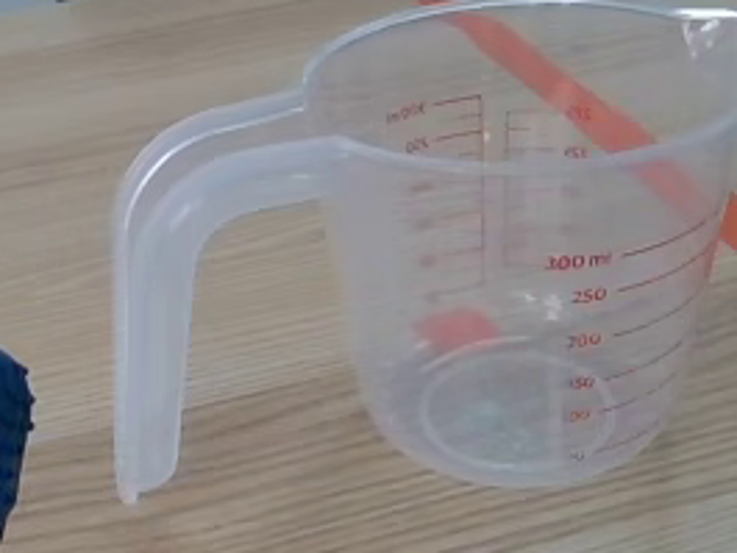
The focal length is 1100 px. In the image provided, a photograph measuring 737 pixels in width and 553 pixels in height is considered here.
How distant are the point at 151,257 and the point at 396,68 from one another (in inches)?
2.88

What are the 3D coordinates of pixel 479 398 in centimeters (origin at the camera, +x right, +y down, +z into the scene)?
(2.3, 2.6, 23.4)

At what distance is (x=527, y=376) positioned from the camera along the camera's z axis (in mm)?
227

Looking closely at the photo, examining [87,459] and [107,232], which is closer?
[87,459]

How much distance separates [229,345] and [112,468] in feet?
0.186

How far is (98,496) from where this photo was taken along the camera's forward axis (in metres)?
0.256

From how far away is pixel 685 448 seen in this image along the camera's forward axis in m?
0.257

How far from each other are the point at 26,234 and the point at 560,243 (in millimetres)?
229

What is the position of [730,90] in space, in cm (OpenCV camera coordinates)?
(7.3, -3.7, 23.3)

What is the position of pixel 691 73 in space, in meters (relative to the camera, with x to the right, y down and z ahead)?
(0.069, -0.043, 0.246)

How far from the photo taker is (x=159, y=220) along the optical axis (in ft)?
0.733

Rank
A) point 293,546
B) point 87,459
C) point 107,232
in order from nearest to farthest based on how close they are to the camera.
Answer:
point 293,546
point 87,459
point 107,232

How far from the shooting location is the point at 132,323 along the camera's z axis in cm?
23.2

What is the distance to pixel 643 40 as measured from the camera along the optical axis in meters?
0.254

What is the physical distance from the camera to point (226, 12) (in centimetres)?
56.7

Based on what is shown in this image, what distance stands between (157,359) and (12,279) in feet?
0.446

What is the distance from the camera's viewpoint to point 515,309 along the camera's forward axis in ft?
0.707

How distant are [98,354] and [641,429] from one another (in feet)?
0.496

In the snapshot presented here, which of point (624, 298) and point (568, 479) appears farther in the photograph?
point (568, 479)

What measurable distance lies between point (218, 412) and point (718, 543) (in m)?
0.126

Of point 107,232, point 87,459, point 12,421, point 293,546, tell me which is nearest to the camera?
point 12,421

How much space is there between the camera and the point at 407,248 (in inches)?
8.37
